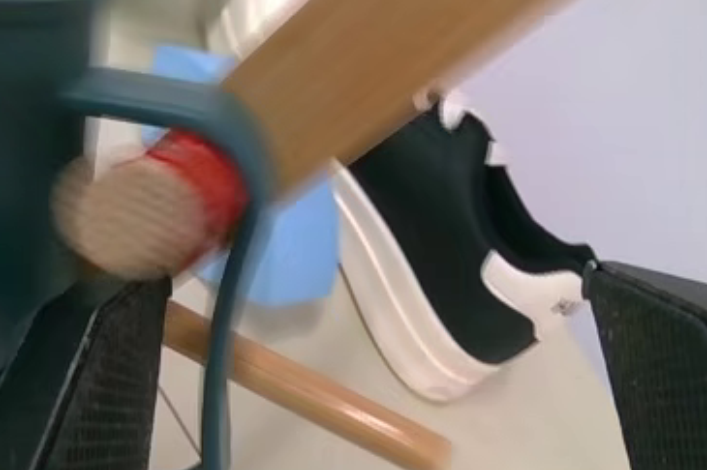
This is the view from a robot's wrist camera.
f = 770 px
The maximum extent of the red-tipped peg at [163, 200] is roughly two centimetres.
